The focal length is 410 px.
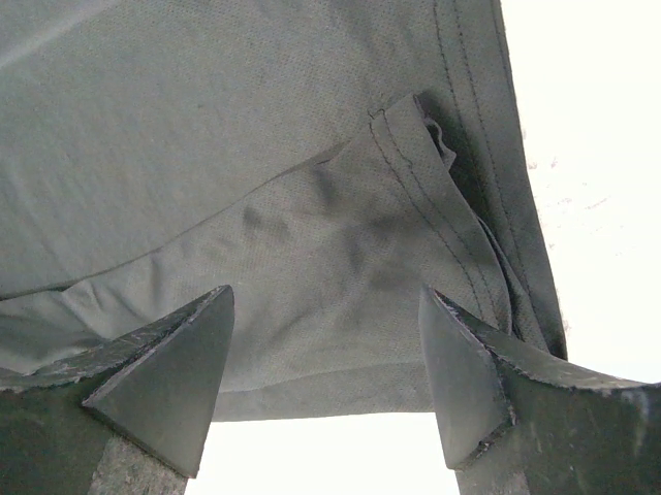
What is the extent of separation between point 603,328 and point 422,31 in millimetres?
137

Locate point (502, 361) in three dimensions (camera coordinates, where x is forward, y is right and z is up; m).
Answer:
(0.080, 0.032, -0.023)

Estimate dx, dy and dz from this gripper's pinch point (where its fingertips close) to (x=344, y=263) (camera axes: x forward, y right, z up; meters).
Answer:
(0.042, 0.008, 0.010)

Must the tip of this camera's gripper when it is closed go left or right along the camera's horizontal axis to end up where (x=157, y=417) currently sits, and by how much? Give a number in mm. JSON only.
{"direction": "left", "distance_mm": 35}

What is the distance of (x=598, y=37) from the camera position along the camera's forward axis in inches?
5.03

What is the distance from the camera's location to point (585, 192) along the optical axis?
14.7cm

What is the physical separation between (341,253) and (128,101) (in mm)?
125

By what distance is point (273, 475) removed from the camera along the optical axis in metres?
0.280

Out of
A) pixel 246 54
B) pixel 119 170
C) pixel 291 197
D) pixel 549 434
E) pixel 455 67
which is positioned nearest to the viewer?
pixel 549 434

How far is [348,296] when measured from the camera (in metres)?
0.198

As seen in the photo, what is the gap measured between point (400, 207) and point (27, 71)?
0.200 m

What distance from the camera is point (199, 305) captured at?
120mm

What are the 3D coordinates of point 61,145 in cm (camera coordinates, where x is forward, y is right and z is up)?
(21.7, -14.9, 5.4)

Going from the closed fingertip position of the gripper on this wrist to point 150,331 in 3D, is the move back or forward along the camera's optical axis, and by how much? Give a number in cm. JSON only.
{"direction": "back", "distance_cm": 5.1}

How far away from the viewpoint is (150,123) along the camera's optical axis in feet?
0.634

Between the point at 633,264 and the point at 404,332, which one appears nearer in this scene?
the point at 633,264

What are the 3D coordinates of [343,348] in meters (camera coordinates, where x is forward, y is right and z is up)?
(0.212, 0.002, -0.054)

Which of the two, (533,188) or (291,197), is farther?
(291,197)

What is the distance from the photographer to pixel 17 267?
27.4cm

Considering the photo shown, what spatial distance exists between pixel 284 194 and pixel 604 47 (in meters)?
0.130

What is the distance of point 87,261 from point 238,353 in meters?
0.110

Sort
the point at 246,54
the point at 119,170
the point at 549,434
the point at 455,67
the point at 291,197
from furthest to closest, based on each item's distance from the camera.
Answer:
the point at 119,170 → the point at 291,197 → the point at 246,54 → the point at 455,67 → the point at 549,434

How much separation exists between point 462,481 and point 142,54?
20.2cm

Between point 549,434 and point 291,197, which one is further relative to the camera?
point 291,197

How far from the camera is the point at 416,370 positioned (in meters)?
0.203

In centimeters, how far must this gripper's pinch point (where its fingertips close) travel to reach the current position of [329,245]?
4.4

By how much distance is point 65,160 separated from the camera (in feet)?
0.721
